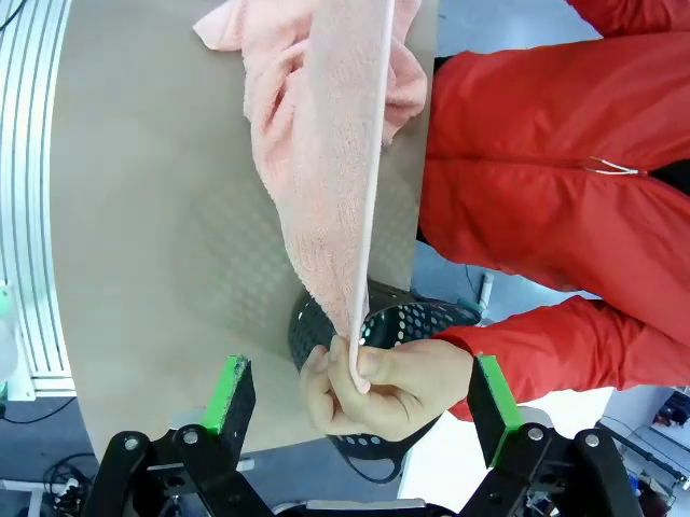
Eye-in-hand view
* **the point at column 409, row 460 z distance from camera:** 89 cm
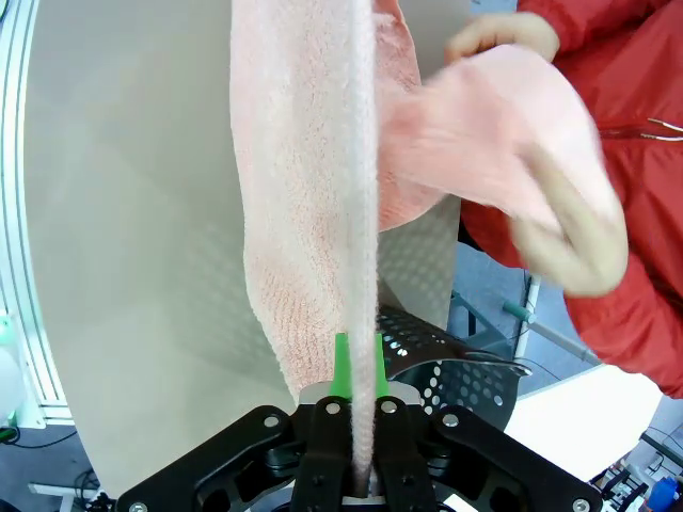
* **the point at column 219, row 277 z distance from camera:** 47 cm
